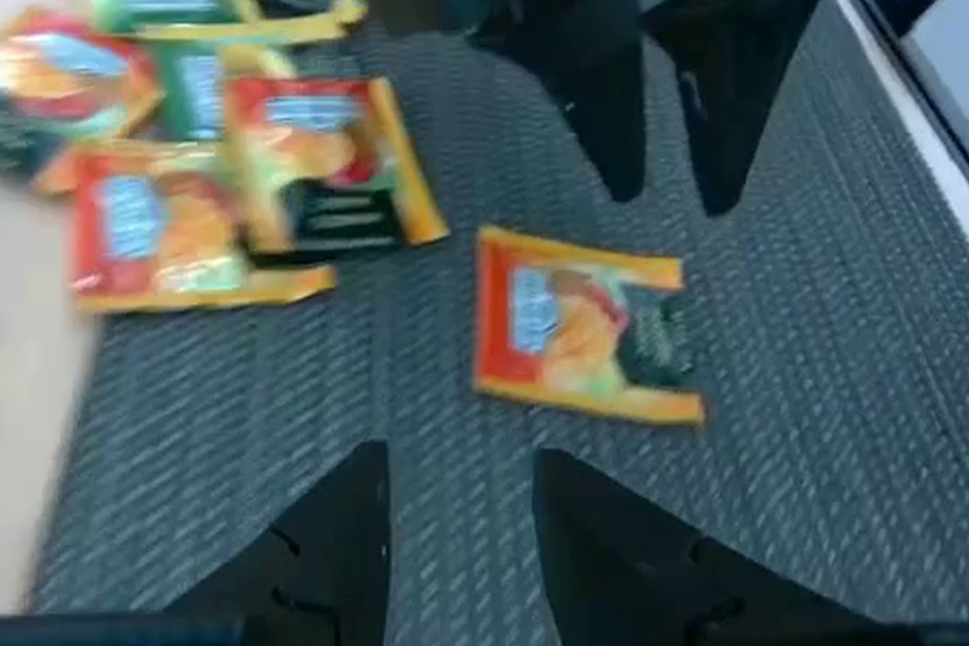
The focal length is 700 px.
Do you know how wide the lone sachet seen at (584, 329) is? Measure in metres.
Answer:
Something like 0.073 metres.
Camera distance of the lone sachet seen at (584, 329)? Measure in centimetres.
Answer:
Close to 23.4 centimetres.
